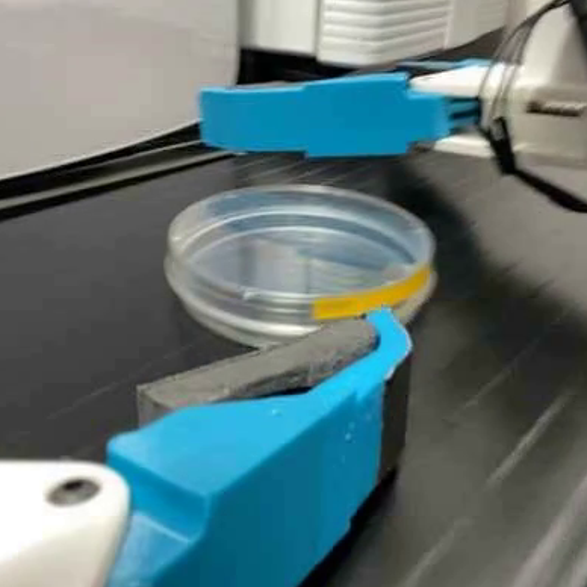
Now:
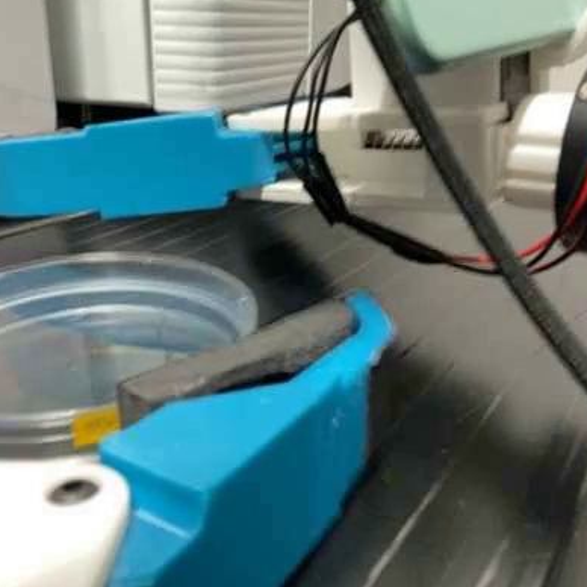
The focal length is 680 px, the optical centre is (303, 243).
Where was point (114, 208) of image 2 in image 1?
[317, 149]
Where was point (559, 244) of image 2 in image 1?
out of view
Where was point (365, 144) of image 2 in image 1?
[529, 109]
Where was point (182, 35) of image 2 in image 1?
[351, 2]
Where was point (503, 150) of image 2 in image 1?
out of view
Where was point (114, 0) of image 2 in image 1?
out of view
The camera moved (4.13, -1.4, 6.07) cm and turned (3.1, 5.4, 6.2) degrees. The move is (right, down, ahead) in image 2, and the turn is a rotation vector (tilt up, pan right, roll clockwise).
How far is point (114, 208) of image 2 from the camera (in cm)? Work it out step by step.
Match in image 1: (317, 149)
Lens distortion: small
Corrected for the turn = (317, 149) rotated by (-3.1, -5.4, -6.2) degrees = (245, 188)
Parallax in x = 245 - 114 = 131 px
Pixels from centre = 245 - 303 = -58 px
Depth = (focal length * move right - pixels from centre * move ahead) / parallax = (680 * 4.13 - (-58) * 6.07) / 131 = (2808.4 - (-352.06)) / 131 = 3160.46 / 131 = 24.1 cm
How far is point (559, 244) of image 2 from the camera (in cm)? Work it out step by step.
Match in image 1: out of view, so can't triangulate
Estimated depth ≈ 19.8 cm
